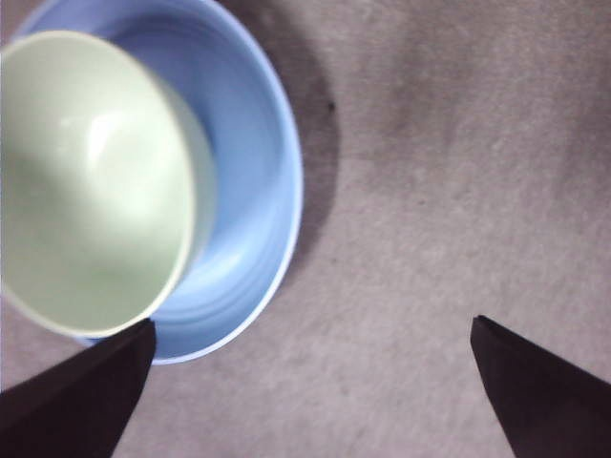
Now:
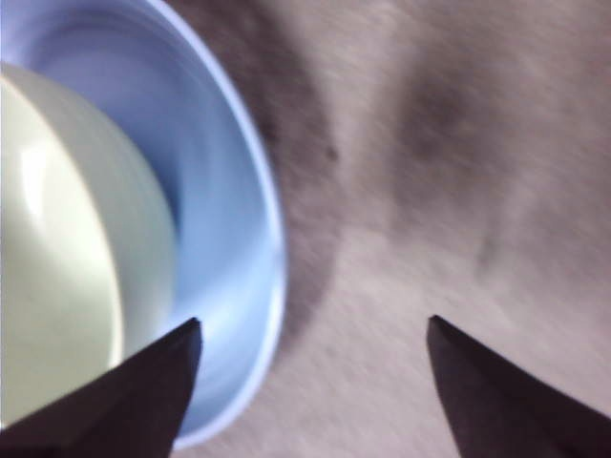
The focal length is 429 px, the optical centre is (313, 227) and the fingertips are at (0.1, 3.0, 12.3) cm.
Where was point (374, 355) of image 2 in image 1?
[368, 257]
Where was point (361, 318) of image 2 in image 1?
[356, 228]
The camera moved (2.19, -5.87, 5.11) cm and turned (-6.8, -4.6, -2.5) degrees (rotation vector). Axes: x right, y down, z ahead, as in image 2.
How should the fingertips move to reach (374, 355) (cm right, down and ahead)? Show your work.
Match in image 1: (368, 257)
Lens distortion: small
Corrected for the turn = (368, 257) rotated by (6.8, 4.6, 2.5) degrees = (403, 209)
Parallax in y = 209 - 355 = -146 px
Pixels from centre = 209 - 227 = -18 px
Depth = (focal length · move down - pixels from centre · move ahead) / parallax = (429 · (-5.87) - (-18) · 5.11) / (-146) = (-2518.23 - (-91.98)) / (-146) = -2426.25 / (-146) = 16.6 cm
Right of the camera = (x - centre x) · depth / focal length = (374 - 313) · 16.6 / 429 = 2.4 cm
Down from the camera = (y - centre y) · depth / focal length = (355 - 227) · 16.6 / 429 = 5.0 cm
Offset = (right, down, depth) - fingertips = (2.4, 5.0, 16.6) - (0.1, 3.0, 12.3) = (2.3, 2.0, 4.3) cm
Between the fingers? no
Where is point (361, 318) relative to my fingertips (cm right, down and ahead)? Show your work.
Match in image 1: (356, 228)
Lens distortion: small
Corrected for the turn = (356, 228) rotated by (6.8, 4.6, 2.5) degrees = (393, 179)
Parallax in y = 179 - 318 = -139 px
Pixels from centre = 179 - 227 = -48 px
Depth = (focal length · move down - pixels from centre · move ahead) / parallax = (429 · (-5.87) - (-48) · 5.11) / (-139) = (-2518.23 - (-245.28)) / (-139) = -2272.95 / (-139) = 16.4 cm
Right of the camera = (x - centre x) · depth / focal length = (361 - 313) · 16.4 / 429 = 1.8 cm
Down from the camera = (y - centre y) · depth / focal length = (318 - 227) · 16.4 / 429 = 3.5 cm
Offset = (right, down, depth) - fingertips = (1.8, 3.5, 16.4) - (0.1, 3.0, 12.3) = (1.7, 0.5, 4.1) cm
Between the fingers? no
